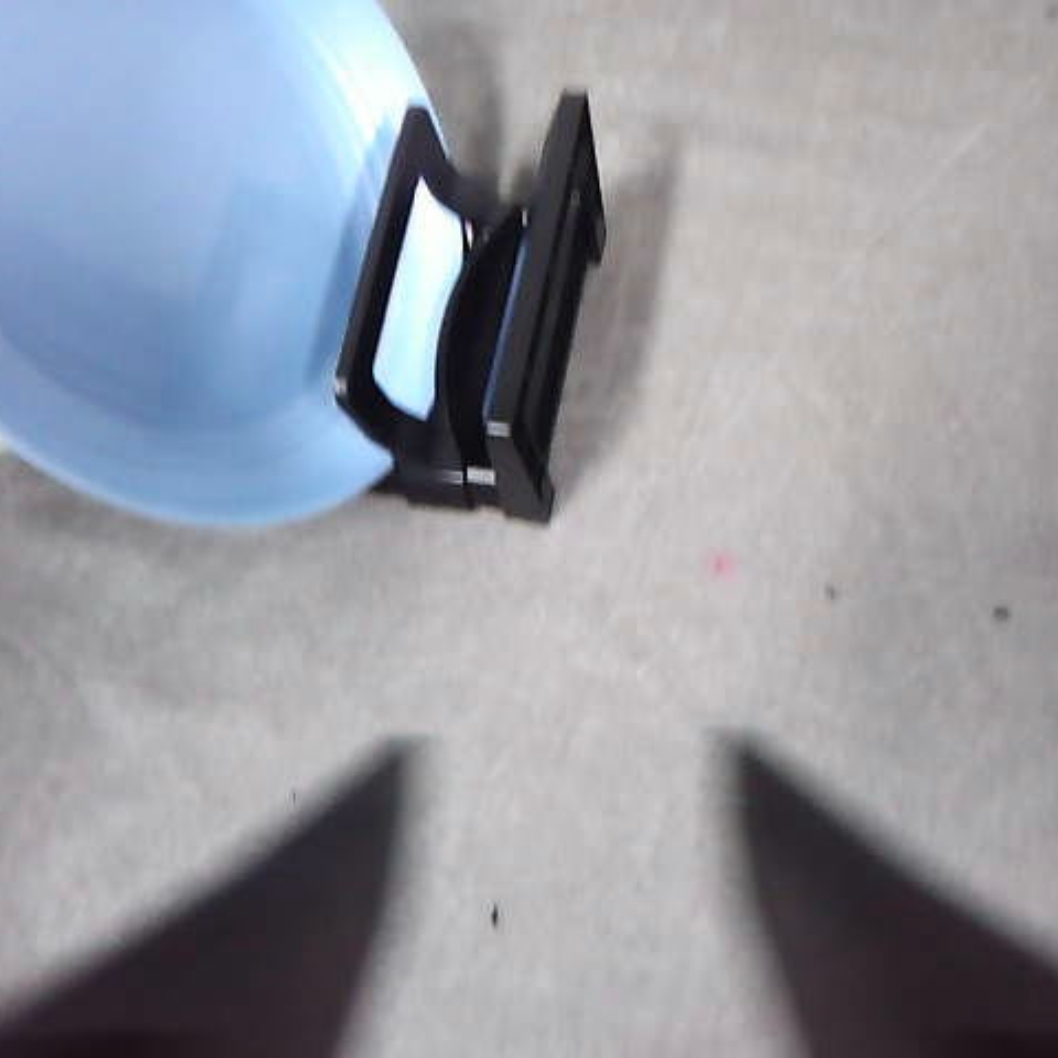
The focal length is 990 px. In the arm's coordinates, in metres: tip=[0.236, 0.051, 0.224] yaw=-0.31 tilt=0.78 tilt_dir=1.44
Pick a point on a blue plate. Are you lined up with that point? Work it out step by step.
Blue plate: at (115, 197)
Spot straight below the gripper: (676, 873)
Error right in the image ≈ -0.152 m
Error up in the image ≈ 0.182 m
Image right, in the arm's axes = (cos(yaw), sin(yaw)) = (cos(-0.31), sin(-0.31)) = (0.952, -0.305)
Image up, in the arm's axes = (-sin(yaw), cos(yaw)) = (0.305, 0.952)
Move = error right × image right + error up × image up = -0.152 × (0.952, -0.305) + 0.182 × (0.305, 0.952) = (-0.089, 0.220) m
Goal = tip + move = (0.236, 0.051) + (-0.089, 0.220) = (0.147, 0.271) m
Length of the move = √((-0.089)² + 0.220²) = 0.237 m
Lined up (within 0.02 m)? 0.237 ≥ 0.02, so no
